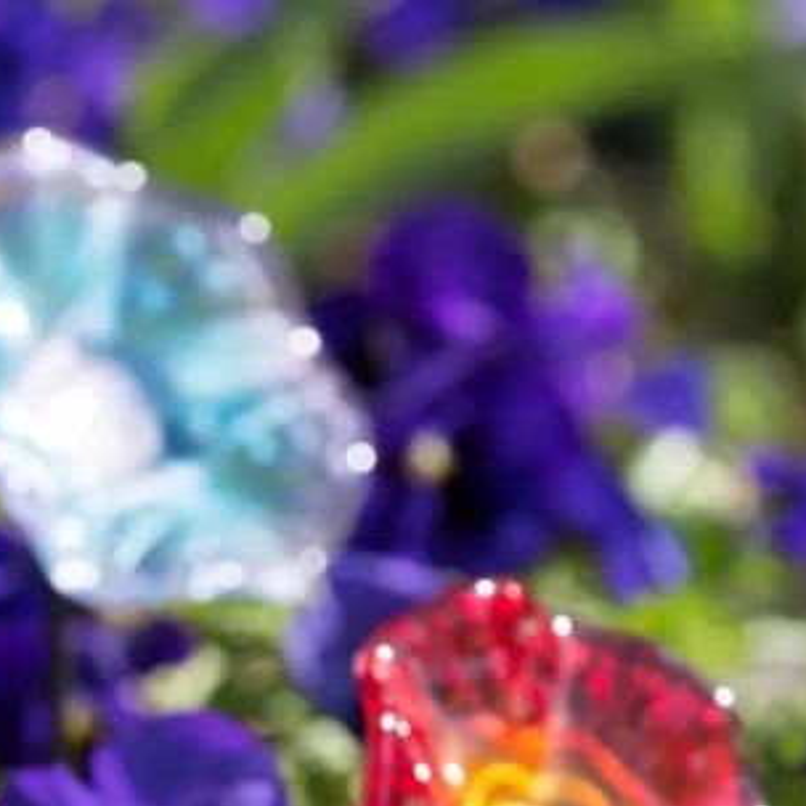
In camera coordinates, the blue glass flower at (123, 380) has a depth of 0.85 meters.
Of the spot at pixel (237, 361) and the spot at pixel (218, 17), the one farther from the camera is the spot at pixel (218, 17).
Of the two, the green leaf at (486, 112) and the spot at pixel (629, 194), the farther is the spot at pixel (629, 194).
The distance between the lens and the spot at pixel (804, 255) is 1.35 meters.
